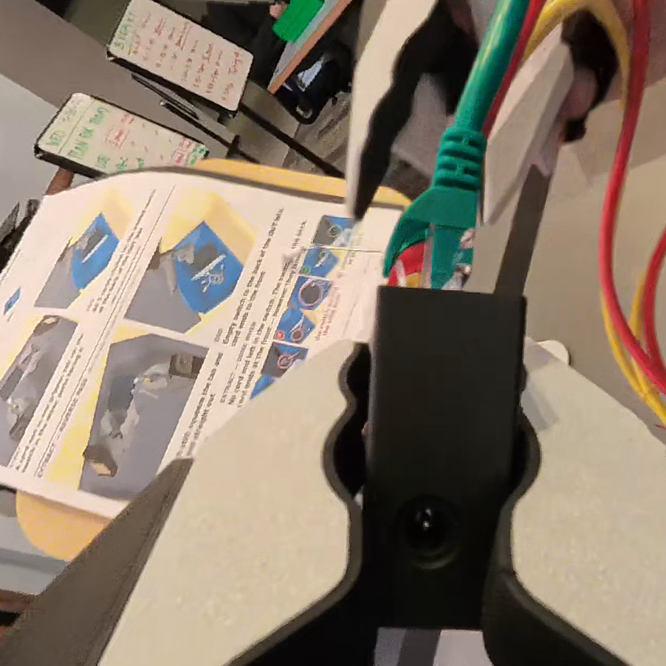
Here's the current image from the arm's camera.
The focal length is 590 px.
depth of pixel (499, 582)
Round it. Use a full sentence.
Pixel (499, 582) lies at roughly 0.07 m from the camera.
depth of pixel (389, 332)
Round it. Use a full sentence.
Pixel (389, 332) lies at roughly 0.09 m from the camera.
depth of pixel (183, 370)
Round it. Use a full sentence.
Pixel (183, 370) lies at roughly 0.48 m from the camera.
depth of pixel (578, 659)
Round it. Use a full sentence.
Pixel (578, 659) lies at roughly 0.06 m from the camera.
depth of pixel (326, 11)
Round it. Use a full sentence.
Pixel (326, 11) lies at roughly 2.44 m from the camera.
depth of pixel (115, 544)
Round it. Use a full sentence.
Pixel (115, 544) lies at roughly 0.08 m from the camera.
